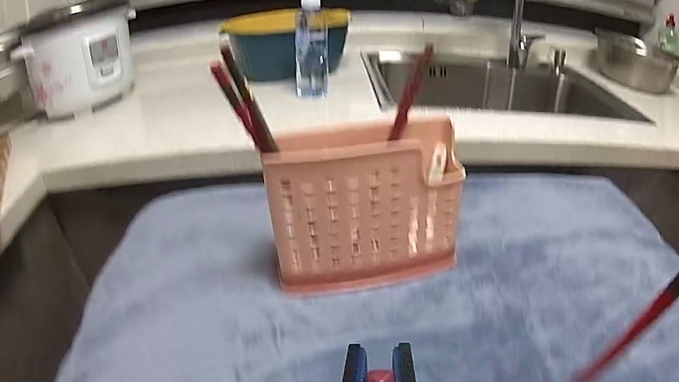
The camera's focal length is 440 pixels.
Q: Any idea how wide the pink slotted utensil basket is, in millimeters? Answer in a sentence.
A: I'd estimate 180 millimetres.
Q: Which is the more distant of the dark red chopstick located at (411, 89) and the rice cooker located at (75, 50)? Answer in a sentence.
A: I think the rice cooker.
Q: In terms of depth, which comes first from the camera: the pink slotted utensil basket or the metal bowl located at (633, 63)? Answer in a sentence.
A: Pretty sure it's the pink slotted utensil basket.
